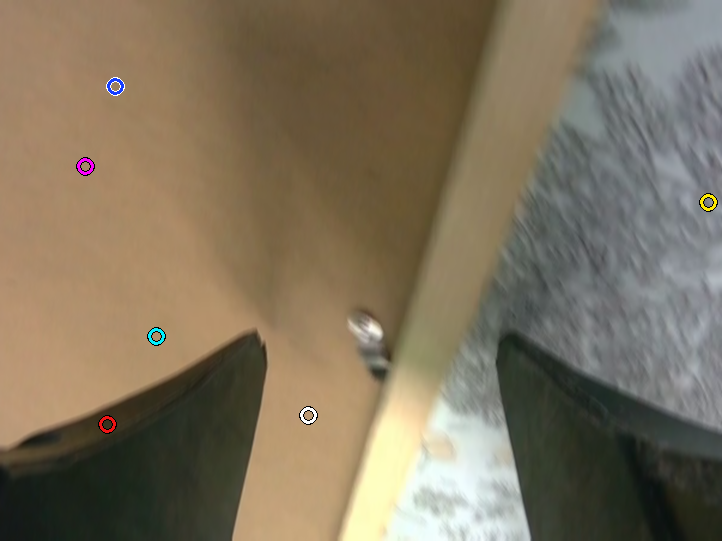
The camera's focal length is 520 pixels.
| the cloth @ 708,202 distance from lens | 111 millimetres |
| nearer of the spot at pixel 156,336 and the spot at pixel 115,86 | The spot at pixel 115,86 |
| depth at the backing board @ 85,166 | 157 millimetres |
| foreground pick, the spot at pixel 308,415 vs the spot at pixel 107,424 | The spot at pixel 107,424 |
